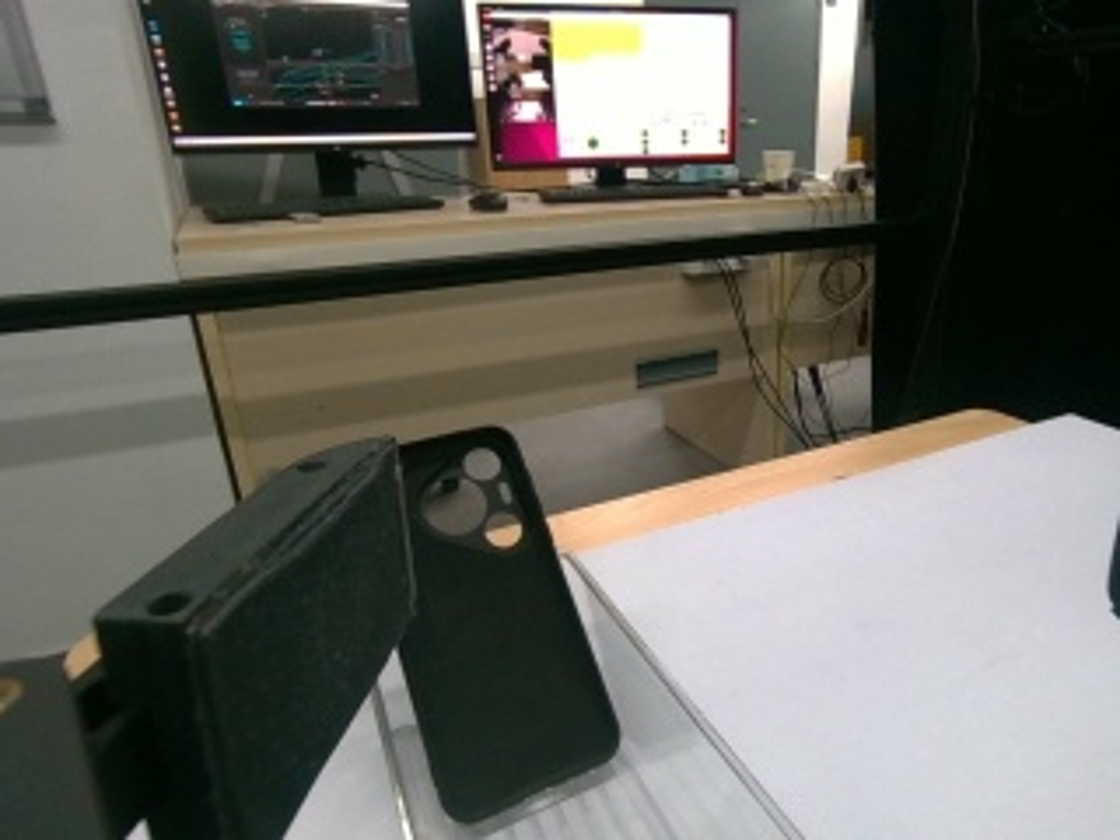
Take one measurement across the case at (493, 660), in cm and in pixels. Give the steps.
Actual span ~ 16.6 cm
Edges: (415, 441), (541, 793)
Span in the image = sqrt((541 - 415)**2 + (793 - 441)**2) = 374 px
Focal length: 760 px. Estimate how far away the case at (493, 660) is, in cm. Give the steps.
Distance from the camera = focal length * actual span / span in the image = 760 * 16.6 / 374 = 33.7 cm
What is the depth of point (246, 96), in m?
1.516
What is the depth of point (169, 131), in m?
1.477
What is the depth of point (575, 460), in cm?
218.1
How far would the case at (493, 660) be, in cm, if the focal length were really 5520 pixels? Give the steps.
Distance from the camera = focal length * actual span / span in the image = 5520 * 16.6 / 374 = 245.0 cm
